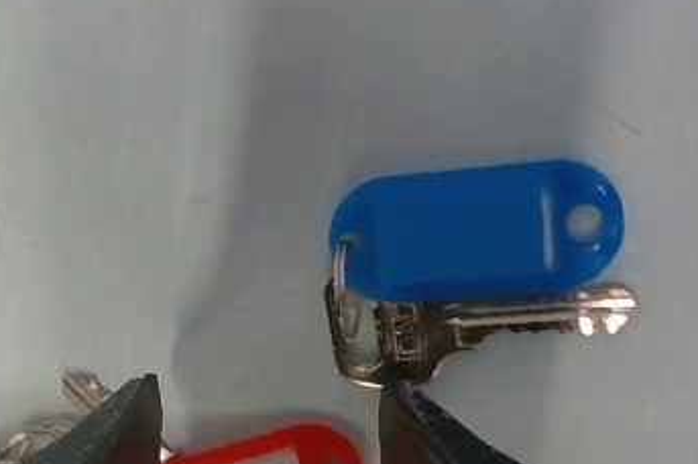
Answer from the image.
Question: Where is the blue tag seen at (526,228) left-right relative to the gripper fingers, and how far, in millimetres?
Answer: Roughly 42 mm to the right.

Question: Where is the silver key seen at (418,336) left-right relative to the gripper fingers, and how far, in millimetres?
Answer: Roughly 27 mm to the right.

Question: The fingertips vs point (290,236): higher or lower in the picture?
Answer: The fingertips are lower in the picture.

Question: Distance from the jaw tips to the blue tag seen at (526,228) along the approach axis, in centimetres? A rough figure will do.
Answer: Approx. 1 cm.

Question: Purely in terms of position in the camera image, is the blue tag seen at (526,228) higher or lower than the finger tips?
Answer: The blue tag seen at (526,228) is higher in the camera image.

